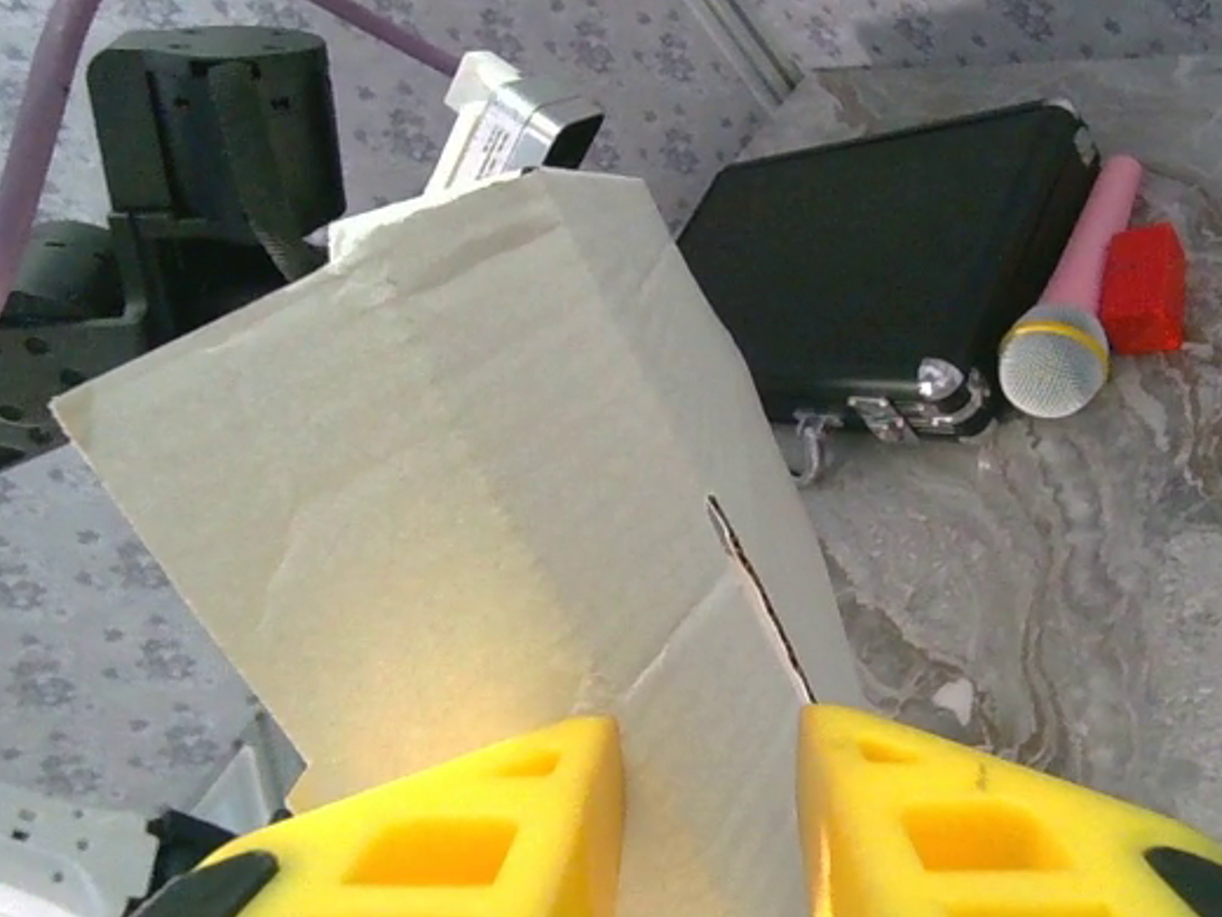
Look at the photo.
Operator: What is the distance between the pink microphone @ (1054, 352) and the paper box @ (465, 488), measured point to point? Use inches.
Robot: 15.6 inches
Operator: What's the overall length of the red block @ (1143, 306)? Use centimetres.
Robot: 6.5 centimetres
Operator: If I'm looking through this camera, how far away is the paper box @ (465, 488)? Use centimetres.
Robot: 8.9 centimetres
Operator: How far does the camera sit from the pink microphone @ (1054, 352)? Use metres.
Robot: 0.436 metres
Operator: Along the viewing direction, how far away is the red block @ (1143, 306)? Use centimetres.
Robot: 43.8 centimetres
